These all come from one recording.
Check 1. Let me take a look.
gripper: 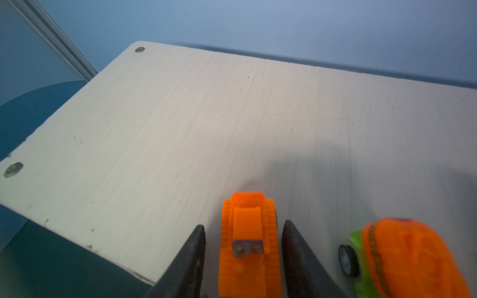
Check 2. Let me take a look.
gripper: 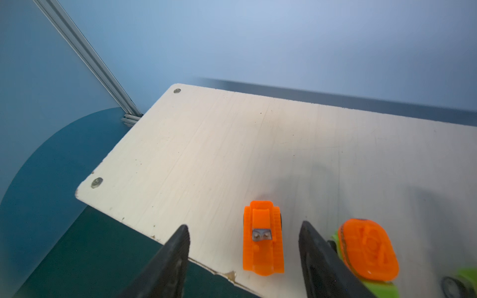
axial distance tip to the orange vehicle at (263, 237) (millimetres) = 9
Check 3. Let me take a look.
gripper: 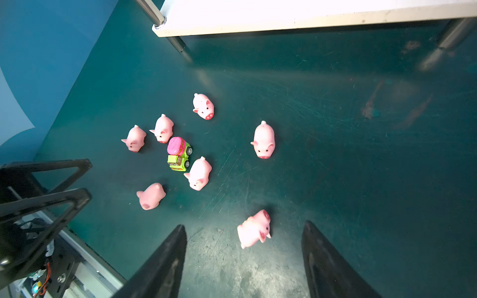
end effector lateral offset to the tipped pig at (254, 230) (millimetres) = 20 to the right
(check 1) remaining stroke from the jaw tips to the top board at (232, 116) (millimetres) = 74
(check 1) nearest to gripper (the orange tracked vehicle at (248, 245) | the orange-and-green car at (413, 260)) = orange tracked vehicle
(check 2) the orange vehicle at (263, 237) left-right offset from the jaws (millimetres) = 17 to the right
